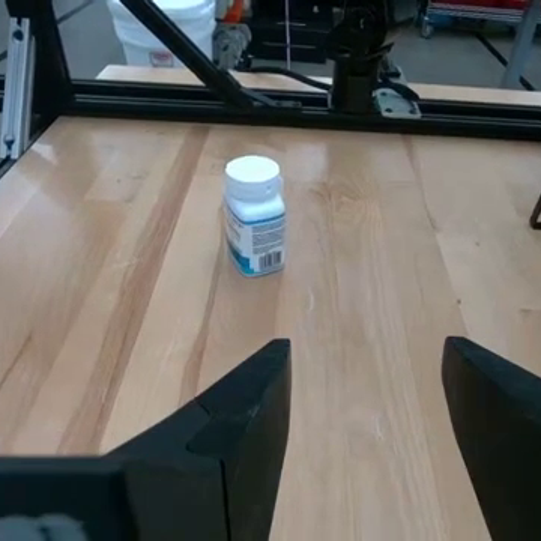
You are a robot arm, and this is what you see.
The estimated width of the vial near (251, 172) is 2 inches.
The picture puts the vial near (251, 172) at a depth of 14 inches.
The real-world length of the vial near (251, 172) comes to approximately 4 inches.
